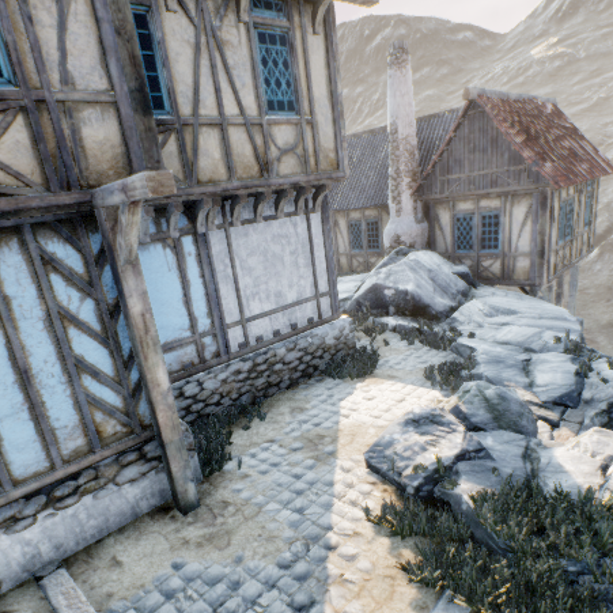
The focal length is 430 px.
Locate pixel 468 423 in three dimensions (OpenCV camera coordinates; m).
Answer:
(2.25, 1.65, 6.01)

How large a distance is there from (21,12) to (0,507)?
16.4ft

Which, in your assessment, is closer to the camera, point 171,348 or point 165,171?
point 165,171

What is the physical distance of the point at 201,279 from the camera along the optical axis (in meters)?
7.71

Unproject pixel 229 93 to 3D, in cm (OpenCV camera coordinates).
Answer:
(-123, -330, 713)

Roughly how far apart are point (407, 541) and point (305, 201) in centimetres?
660

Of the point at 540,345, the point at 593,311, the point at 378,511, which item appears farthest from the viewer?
the point at 593,311

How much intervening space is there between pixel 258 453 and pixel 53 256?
4046 mm

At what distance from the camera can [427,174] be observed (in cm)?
1564

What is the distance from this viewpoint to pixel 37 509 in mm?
4750

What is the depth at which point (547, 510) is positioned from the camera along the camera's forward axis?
4365 mm

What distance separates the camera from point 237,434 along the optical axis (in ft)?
24.4

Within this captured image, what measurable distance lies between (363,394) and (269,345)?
2.11 m

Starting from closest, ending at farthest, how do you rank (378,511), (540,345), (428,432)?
(378,511) < (428,432) < (540,345)

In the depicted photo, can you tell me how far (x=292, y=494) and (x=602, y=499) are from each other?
11.7ft

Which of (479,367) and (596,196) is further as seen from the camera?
(596,196)

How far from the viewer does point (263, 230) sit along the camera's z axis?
850 cm

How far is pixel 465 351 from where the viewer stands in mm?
9425

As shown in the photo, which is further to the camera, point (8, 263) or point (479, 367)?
point (479, 367)

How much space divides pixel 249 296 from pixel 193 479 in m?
3.80

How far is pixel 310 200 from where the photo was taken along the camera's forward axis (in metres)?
9.24

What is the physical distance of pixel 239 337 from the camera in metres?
8.35

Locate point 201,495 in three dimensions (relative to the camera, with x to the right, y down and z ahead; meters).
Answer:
(-1.48, 2.67, 5.87)
